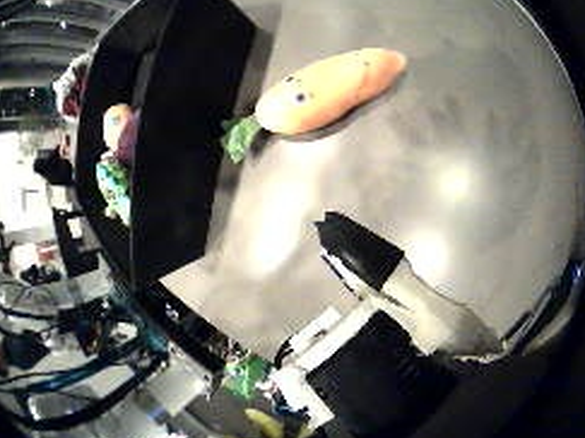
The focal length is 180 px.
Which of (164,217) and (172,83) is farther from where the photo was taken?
(164,217)

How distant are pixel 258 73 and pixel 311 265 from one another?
0.272 m

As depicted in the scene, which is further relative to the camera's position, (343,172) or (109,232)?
(109,232)

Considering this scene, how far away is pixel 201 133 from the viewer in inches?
7.23

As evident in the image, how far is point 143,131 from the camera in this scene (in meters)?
0.113

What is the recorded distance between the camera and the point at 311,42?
0.550ft

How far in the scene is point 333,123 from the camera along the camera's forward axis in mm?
190

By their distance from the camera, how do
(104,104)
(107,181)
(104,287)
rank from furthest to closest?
(104,287)
(104,104)
(107,181)

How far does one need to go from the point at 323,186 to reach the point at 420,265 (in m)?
0.151

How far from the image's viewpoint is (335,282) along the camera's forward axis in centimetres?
23.3

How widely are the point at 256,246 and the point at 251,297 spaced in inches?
3.70

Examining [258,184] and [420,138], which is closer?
[420,138]

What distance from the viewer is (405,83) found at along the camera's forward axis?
0.153 m

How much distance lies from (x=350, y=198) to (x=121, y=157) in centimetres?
38.1

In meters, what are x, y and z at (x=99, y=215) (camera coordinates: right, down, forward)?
(-0.404, 0.006, 0.251)

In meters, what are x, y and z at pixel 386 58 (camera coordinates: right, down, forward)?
(0.095, -0.142, 0.120)

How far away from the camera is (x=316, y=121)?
162mm

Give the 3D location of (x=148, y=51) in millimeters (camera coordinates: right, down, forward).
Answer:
(-334, -406, 229)

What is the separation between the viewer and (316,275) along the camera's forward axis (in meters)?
0.239

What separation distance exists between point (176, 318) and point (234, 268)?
11.10 inches

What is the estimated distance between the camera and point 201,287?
0.327 metres

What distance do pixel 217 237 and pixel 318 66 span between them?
0.272 metres

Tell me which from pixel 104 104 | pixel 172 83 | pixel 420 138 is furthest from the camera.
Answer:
pixel 104 104
